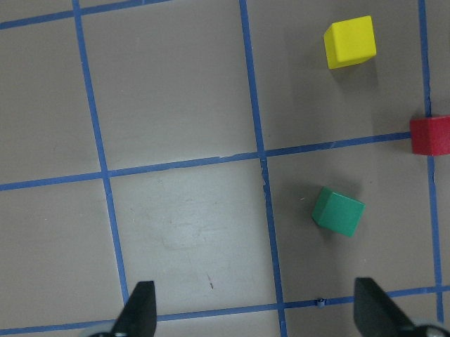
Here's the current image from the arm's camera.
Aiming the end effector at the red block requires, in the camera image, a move up.
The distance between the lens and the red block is 42 cm.
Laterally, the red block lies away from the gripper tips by 25 cm right.
